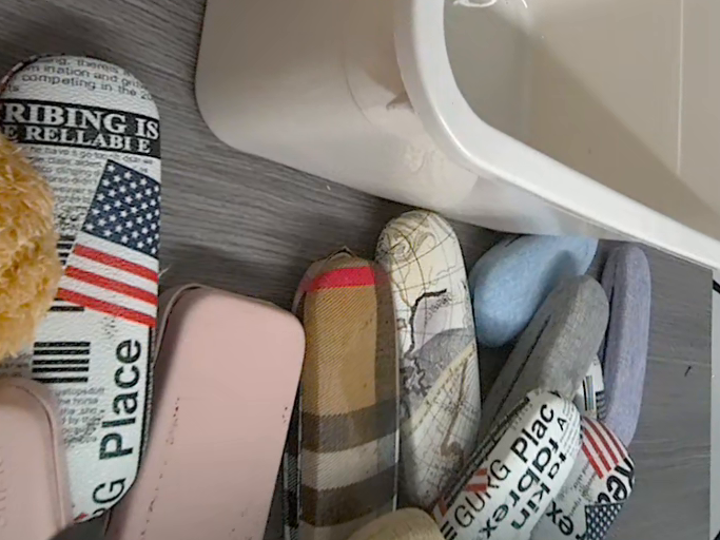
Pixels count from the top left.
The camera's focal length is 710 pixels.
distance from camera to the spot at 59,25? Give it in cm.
30.2 centimetres.
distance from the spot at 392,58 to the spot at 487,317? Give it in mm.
269 millimetres.
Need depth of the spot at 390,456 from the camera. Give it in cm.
38.7 centimetres.
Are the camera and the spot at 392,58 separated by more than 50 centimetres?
No.
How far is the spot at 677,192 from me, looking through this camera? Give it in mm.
441 millimetres.
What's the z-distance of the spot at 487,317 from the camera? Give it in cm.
46.3 centimetres.
